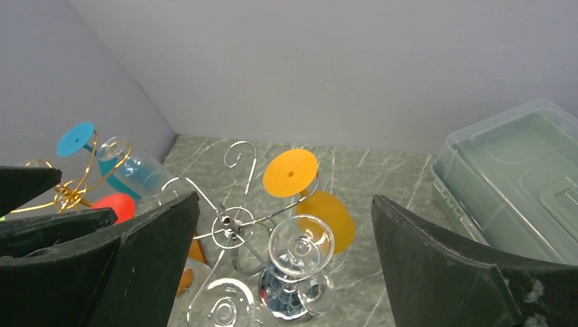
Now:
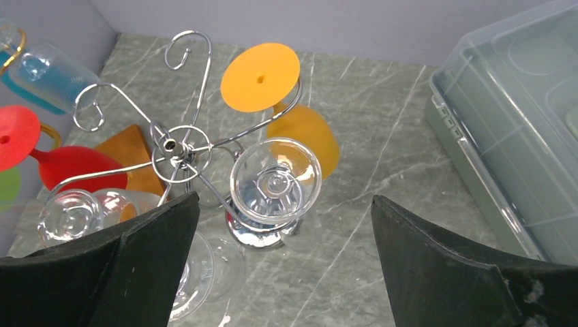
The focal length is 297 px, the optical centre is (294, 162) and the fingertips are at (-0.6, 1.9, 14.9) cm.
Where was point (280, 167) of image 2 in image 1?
[304, 236]
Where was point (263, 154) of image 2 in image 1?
[292, 227]
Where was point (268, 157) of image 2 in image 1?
[295, 230]
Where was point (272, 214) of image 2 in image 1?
[299, 269]
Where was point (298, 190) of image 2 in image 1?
[317, 252]
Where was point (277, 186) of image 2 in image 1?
[302, 249]
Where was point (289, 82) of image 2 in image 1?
[310, 176]
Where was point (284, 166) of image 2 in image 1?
[307, 235]
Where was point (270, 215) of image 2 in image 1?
[298, 270]
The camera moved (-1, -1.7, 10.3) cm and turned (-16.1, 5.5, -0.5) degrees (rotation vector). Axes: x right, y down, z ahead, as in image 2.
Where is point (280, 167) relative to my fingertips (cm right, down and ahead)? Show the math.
In image 1: (304, 236)
Lens distortion: small
Without the rotation = (304, 236) rotated by (16.1, -5.5, 0.5) degrees = (275, 151)
Disparity in y = 151 - 167 = -16 px
Pixels from centre = 151 - 162 = -11 px
Depth = (focal length * move down - pixels from centre * move ahead) / disparity = (297 * (-1.7) - (-11) * 10.3) / (-16) = (-504.9 - (-113.3)) / (-16) = -391.6 / (-16) = 24.5 cm
Right of the camera = (x - centre x) * depth / focal length = (280 - 294) * 24.5 / 297 = -1.2 cm
Down from the camera = (y - centre y) * depth / focal length = (167 - 162) * 24.5 / 297 = 0.4 cm
Offset = (right, down, depth) - fingertips = (-1.2, 0.4, 24.5) - (-0.6, 1.9, 14.9) = (-0.6, -1.5, 9.6) cm
If I closed now, would that point be between the fingertips? no
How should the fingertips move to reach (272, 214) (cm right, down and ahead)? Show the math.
In image 1: (299, 269)
Lens distortion: small
Without the rotation = (299, 269) rotated by (16.1, -5.5, 0.5) degrees = (270, 181)
Disparity in y = 181 - 214 = -33 px
Pixels from centre = 181 - 162 = 19 px
Depth = (focal length * move down - pixels from centre * move ahead) / disparity = (297 * (-1.7) - 19 * 10.3) / (-33) = (-504.9 - 195.7) / (-33) = -700.6 / (-33) = 21.2 cm
Right of the camera = (x - centre x) * depth / focal length = (272 - 294) * 21.2 / 297 = -1.6 cm
Down from the camera = (y - centre y) * depth / focal length = (214 - 162) * 21.2 / 297 = 3.7 cm
Offset = (right, down, depth) - fingertips = (-1.6, 3.7, 21.2) - (-0.6, 1.9, 14.9) = (-1.0, 1.8, 6.3) cm
If I closed now, would that point be between the fingertips? no
